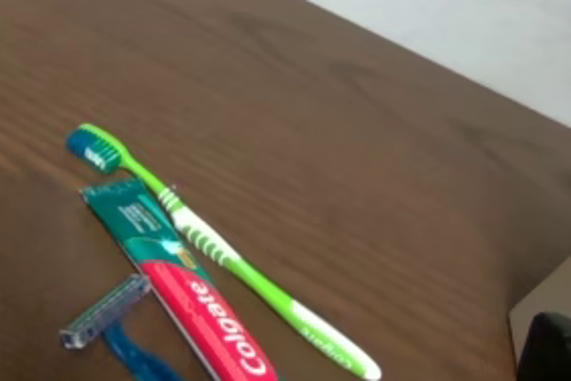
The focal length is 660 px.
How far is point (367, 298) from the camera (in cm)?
33.5
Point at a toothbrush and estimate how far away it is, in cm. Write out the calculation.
Location: (92, 140)
Endpoints: (75, 130), (380, 374)
Size in the image = sqrt((380 - 75)**2 + (374 - 130)**2) = 391 px
Real size ~ 18.4 cm
Depth = focal length * real size / size in the image = 660 * 18.4 / 391 = 31.1 cm
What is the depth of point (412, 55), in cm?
59.4
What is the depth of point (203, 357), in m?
0.261
